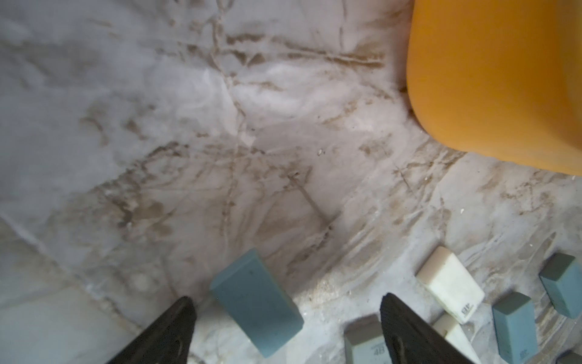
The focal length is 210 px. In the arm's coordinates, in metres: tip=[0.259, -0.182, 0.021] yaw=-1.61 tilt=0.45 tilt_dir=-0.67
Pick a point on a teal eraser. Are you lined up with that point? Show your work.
Teal eraser: at (255, 300)
Spot straight below the gripper: (287, 302)
Error right in the picture ≈ -0.015 m
Error up in the picture ≈ 0.003 m
Picture right, in the arm's axes = (cos(yaw), sin(yaw)) = (cos(-1.61), sin(-1.61)) = (-0.039, -0.999)
Picture up, in the arm's axes = (-sin(yaw), cos(yaw)) = (0.999, -0.039)
Move = error right × picture right + error up × picture up = -0.015 × (-0.039, -0.999) + 0.003 × (0.999, -0.039) = (0.004, 0.015) m
Goal = tip + move = (0.259, -0.182) + (0.004, 0.015) = (0.263, -0.167) m
Distance to move = √(0.004² + 0.015²) = 0.016 m
Lined up (within 0.02 m)? 0.016 < 0.02, so yes
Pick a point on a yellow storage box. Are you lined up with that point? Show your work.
Yellow storage box: at (504, 79)
Spot straight below the gripper: (287, 302)
Error right in the picture ≈ 0.062 m
Error up in the picture ≈ 0.085 m
Picture right, in the arm's axes = (cos(yaw), sin(yaw)) = (cos(-1.61), sin(-1.61)) = (-0.039, -0.999)
Picture up, in the arm's axes = (-sin(yaw), cos(yaw)) = (0.999, -0.039)
Move = error right × picture right + error up × picture up = 0.062 × (-0.039, -0.999) + 0.085 × (0.999, -0.039) = (0.082, -0.065) m
Goal = tip + move = (0.259, -0.182) + (0.082, -0.065) = (0.341, -0.247) m
Distance to move = √(0.082² + (-0.065)²) = 0.105 m
Lined up (within 0.02 m)? 0.105 ≥ 0.02, so no
